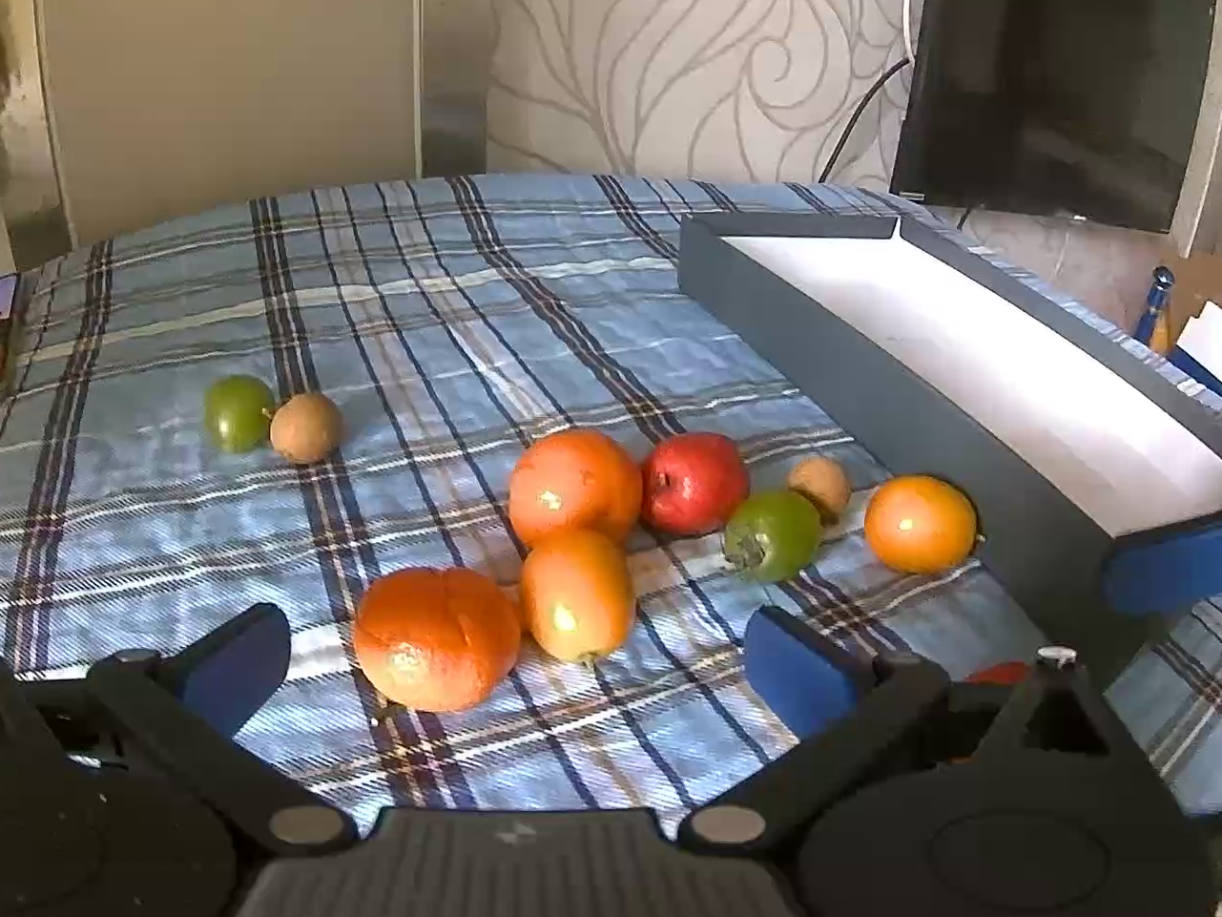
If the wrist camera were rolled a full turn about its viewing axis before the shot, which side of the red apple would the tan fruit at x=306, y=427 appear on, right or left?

left

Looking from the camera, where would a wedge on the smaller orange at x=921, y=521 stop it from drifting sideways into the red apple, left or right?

left

